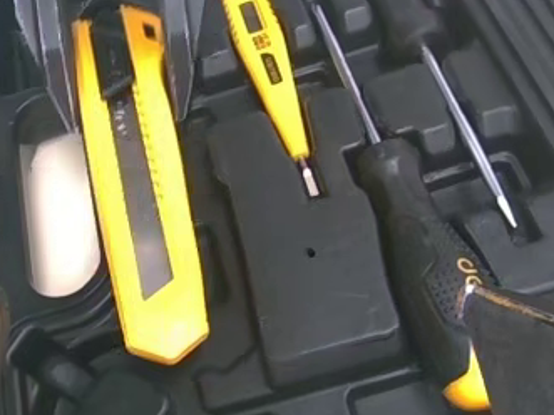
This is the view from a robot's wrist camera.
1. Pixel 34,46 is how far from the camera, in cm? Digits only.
22.5
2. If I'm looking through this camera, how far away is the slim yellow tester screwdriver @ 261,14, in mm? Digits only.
252
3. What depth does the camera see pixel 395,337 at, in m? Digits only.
0.193
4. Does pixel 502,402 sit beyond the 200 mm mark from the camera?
Nope.
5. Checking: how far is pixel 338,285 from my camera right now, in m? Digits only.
0.202
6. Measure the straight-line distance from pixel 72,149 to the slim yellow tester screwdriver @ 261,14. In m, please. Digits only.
0.088
